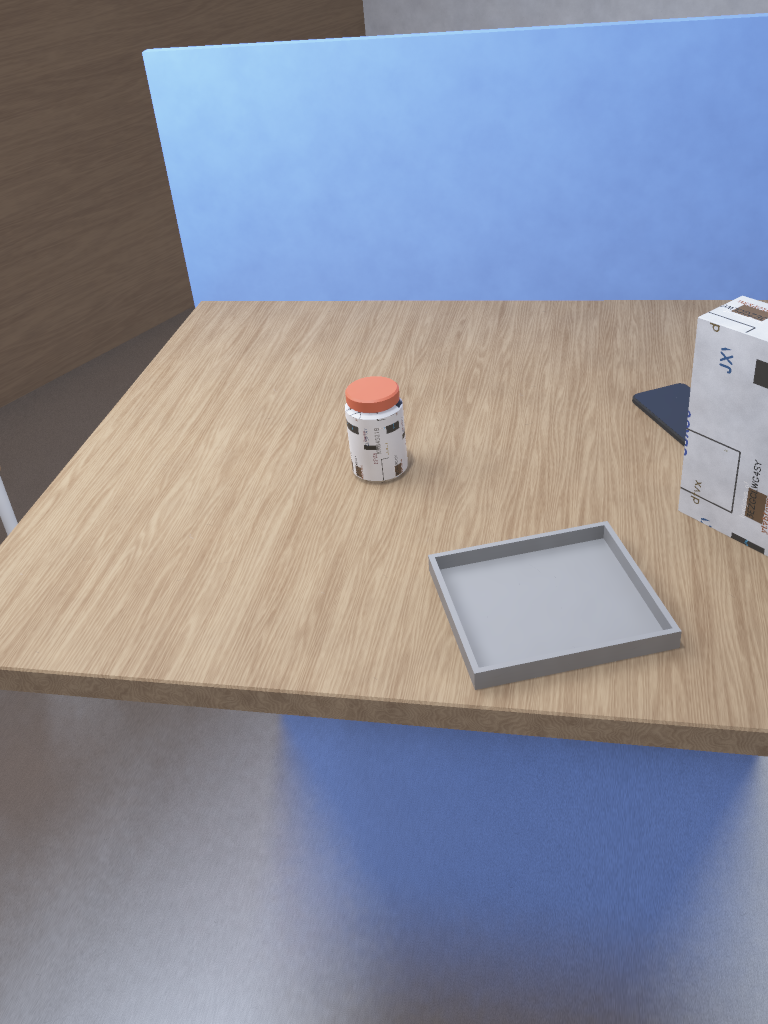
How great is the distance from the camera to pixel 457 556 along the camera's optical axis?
0.931 metres

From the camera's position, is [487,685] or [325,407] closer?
[487,685]

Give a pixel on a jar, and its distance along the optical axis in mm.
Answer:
(376, 429), 1027 mm

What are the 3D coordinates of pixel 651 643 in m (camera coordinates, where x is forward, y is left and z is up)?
(0.818, -0.220, -0.108)

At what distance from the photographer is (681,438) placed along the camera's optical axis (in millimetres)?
1078

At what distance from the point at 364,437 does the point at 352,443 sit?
0.022 metres

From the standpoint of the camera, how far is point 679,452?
3.509 ft

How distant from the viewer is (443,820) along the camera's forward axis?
1.787 m

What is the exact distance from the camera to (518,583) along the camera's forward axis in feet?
2.983

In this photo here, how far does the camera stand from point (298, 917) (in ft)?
5.425

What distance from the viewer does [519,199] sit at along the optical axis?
134.6cm

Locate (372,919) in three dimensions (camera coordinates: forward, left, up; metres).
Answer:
(1.639, 0.019, -0.672)

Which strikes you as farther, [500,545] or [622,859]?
[622,859]

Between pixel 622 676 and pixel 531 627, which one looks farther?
pixel 531 627

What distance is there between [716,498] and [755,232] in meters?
0.547

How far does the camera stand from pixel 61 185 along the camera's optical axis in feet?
10.542

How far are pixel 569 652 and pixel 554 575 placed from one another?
4.72 inches

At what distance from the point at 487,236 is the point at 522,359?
218 mm
